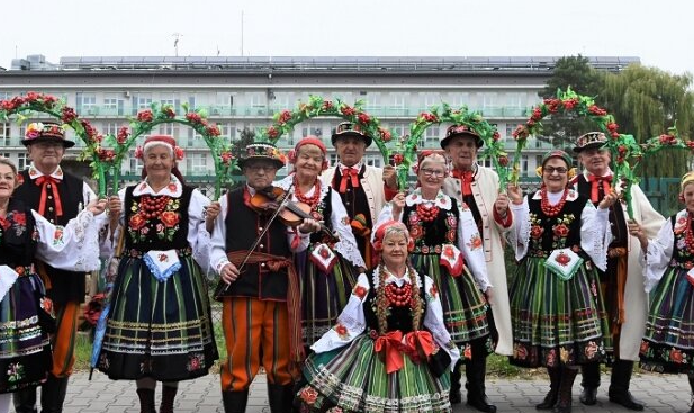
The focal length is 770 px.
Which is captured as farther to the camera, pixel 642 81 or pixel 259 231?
pixel 642 81

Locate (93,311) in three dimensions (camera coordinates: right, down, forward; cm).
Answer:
(-181, 75, 545)

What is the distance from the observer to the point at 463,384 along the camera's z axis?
7.17m

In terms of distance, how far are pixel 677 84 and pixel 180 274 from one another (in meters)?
32.1

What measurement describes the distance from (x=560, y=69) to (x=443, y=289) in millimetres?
33973

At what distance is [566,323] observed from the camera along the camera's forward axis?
19.2ft

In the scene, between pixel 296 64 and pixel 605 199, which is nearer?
pixel 605 199

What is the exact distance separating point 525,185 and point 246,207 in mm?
3617

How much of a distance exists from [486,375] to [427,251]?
2.35 m

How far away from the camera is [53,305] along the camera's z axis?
16.8ft

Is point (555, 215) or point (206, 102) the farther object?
point (206, 102)

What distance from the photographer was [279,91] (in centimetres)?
6016

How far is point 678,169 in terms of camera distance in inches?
973

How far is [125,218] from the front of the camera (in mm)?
5307

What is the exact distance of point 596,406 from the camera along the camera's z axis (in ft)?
20.8

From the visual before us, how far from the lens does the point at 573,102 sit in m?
6.12

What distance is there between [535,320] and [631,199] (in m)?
1.35

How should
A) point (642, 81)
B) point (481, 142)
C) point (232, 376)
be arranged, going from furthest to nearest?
point (642, 81), point (481, 142), point (232, 376)

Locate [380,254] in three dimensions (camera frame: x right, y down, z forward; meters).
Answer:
(0.24, 0.34, 5.41)

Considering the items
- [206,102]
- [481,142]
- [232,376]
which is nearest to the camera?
[232,376]

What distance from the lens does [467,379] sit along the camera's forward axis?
625 centimetres

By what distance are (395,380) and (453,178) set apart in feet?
6.31

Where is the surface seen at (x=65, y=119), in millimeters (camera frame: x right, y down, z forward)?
(-1981, -610, 5387)
